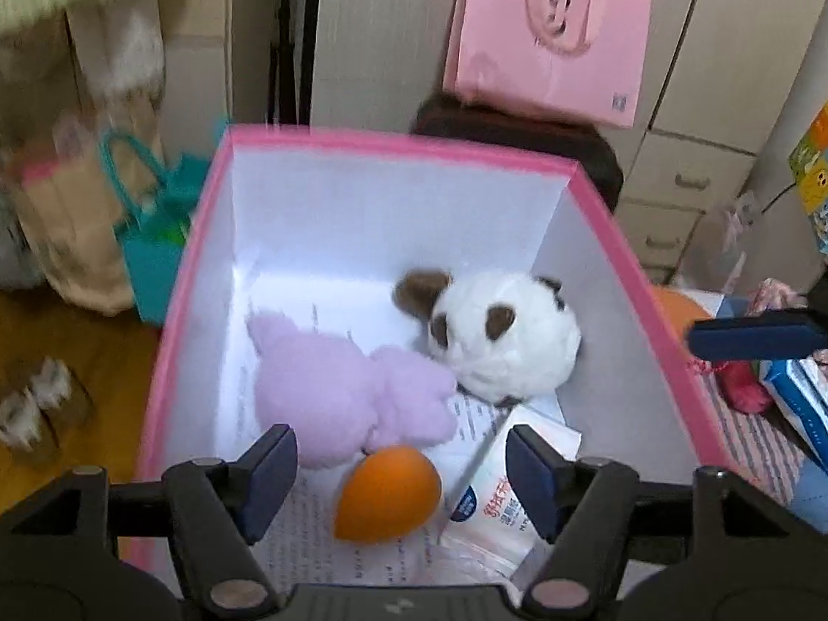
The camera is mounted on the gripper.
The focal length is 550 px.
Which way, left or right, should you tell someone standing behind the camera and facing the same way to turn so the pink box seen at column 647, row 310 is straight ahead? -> right
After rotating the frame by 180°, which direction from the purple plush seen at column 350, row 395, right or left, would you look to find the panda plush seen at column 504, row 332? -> left
